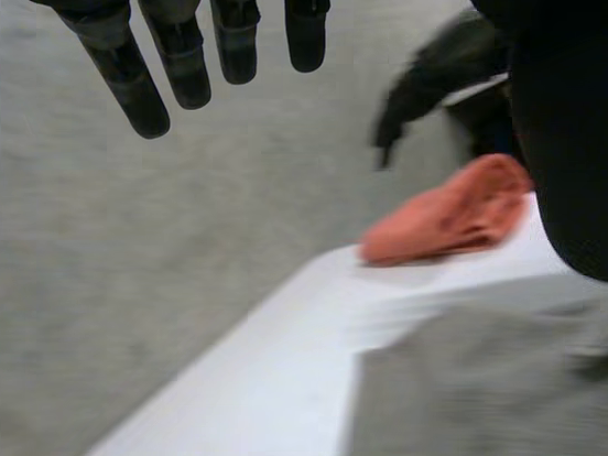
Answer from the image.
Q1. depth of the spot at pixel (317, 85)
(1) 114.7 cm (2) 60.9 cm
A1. (1) 114.7 cm

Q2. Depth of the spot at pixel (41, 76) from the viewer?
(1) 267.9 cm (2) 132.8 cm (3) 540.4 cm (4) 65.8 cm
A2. (4) 65.8 cm

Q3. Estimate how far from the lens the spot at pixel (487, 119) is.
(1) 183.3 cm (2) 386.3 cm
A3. (1) 183.3 cm

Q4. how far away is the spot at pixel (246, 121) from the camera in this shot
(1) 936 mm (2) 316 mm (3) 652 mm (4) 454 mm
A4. (1) 936 mm

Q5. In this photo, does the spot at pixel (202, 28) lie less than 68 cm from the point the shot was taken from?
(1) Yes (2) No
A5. (2) No

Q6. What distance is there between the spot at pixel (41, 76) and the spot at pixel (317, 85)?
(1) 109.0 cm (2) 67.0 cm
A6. (2) 67.0 cm

